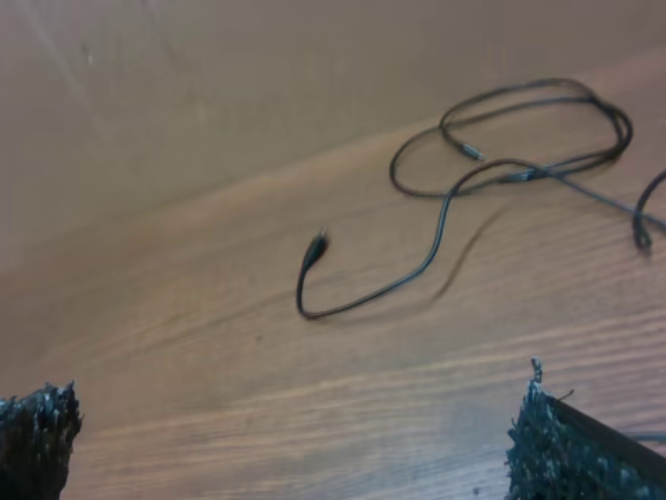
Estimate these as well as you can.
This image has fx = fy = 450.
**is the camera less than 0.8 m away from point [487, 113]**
yep

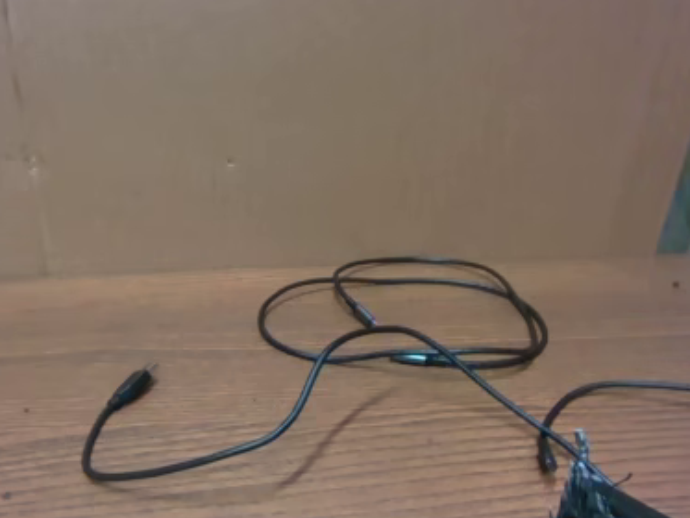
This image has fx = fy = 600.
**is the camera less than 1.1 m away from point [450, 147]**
yep

